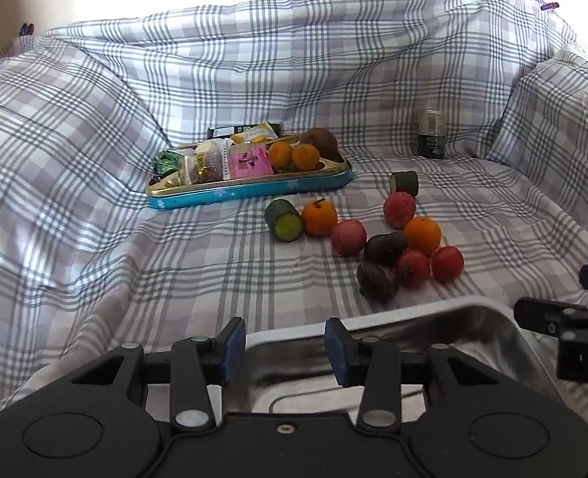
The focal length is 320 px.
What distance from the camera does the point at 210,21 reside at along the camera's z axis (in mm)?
456

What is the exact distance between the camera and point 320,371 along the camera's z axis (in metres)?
0.23

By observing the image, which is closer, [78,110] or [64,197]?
[64,197]

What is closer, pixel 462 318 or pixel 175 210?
pixel 462 318

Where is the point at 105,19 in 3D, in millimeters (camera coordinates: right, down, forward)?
(-382, -458, 448)

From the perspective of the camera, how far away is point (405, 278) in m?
0.28

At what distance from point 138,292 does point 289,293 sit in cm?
15.2

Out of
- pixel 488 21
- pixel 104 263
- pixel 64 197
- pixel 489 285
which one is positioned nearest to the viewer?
pixel 489 285

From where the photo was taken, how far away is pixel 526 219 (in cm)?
36.9

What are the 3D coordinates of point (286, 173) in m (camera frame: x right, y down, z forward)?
(-0.010, -0.093, 0.440)

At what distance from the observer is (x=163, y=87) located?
20.76 inches

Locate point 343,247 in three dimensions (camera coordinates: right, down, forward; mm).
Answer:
(49, 9, 316)

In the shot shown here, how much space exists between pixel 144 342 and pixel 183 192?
24.3 centimetres

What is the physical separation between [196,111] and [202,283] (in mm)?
412

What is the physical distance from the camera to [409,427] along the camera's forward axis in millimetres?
56

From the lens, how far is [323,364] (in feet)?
0.76

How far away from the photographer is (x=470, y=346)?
0.771 ft

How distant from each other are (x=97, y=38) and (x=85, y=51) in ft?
0.13

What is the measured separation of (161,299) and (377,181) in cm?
34.3

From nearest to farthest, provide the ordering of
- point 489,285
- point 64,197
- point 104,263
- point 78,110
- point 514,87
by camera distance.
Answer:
point 489,285
point 104,263
point 64,197
point 78,110
point 514,87

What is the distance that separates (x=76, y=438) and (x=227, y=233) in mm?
331

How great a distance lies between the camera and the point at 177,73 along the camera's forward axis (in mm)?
496

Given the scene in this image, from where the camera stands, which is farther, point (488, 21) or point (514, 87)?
point (514, 87)
